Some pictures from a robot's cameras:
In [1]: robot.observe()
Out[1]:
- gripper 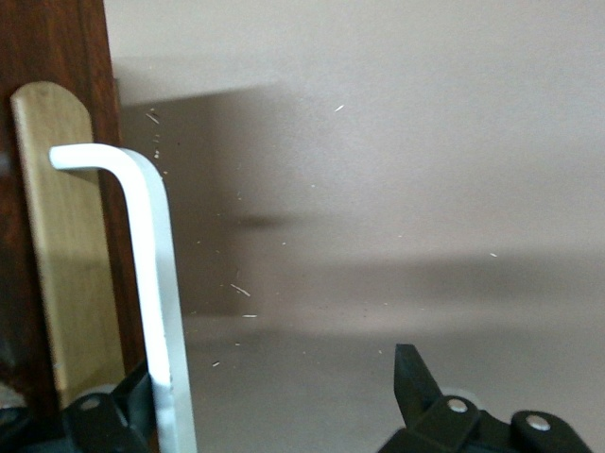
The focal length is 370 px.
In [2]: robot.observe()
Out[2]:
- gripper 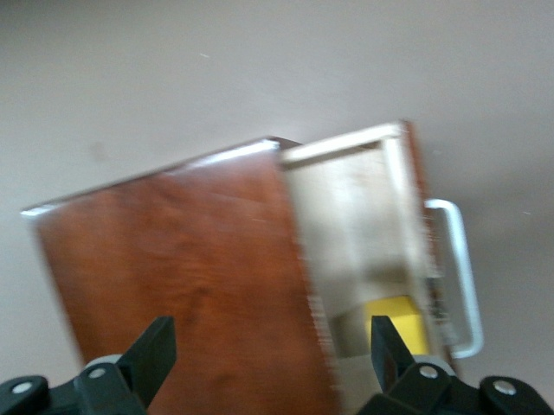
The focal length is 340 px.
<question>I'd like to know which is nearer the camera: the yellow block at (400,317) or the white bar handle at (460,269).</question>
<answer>The yellow block.</answer>
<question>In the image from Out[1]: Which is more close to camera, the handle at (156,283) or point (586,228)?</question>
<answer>The handle at (156,283).</answer>
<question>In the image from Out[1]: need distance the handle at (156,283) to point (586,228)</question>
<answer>Approximately 258 millimetres.</answer>
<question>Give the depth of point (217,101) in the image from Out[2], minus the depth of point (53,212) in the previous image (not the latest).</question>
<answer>365 millimetres.</answer>
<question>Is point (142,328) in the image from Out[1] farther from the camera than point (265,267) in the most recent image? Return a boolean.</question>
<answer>False</answer>
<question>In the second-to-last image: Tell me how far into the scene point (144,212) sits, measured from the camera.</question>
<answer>Approximately 115 millimetres.</answer>
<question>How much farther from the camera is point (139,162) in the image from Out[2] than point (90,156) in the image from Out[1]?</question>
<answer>407 millimetres.</answer>
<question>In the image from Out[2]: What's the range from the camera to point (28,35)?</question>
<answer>Approximately 525 millimetres.</answer>
